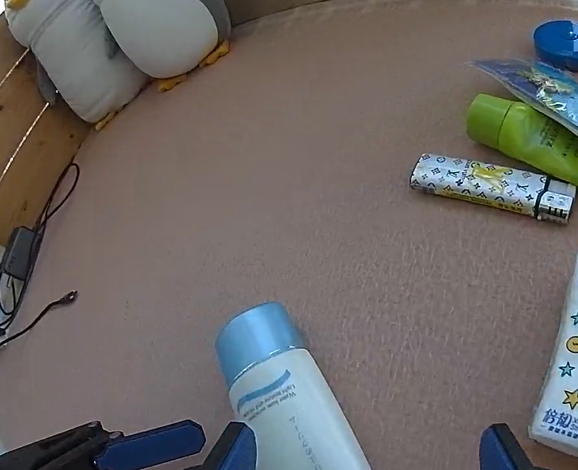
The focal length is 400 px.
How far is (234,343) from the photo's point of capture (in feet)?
0.607

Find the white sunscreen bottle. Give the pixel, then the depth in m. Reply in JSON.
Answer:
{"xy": [308, 458], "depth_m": 0.141}

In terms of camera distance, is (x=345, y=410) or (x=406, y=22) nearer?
(x=345, y=410)

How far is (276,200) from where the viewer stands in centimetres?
25.9

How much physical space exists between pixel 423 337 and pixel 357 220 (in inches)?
3.00

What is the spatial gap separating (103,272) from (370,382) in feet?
0.902

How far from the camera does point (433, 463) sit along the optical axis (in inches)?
5.36

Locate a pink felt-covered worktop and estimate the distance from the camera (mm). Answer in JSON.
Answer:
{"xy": [298, 184], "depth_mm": 256}

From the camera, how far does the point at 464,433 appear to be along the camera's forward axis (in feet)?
0.446

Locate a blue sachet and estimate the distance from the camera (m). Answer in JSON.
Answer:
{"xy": [574, 108], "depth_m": 0.157}

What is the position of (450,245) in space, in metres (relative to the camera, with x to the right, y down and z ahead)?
(0.076, 0.003, 0.181)

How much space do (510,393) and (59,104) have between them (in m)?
0.682

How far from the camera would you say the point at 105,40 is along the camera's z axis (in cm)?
44.8

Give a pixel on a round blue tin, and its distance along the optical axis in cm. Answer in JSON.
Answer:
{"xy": [569, 44], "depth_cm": 19.1}

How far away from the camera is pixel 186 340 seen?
244mm

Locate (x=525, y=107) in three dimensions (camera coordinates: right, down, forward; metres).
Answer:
(0.113, -0.071, 0.172)

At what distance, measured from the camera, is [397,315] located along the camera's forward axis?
178mm

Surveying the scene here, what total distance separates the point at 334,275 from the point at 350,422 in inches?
2.98

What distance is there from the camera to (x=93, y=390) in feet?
0.922

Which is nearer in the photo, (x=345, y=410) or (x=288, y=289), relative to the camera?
(x=345, y=410)

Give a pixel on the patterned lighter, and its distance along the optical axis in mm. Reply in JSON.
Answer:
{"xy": [491, 186], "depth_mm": 174}

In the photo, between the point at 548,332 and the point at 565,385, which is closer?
the point at 565,385
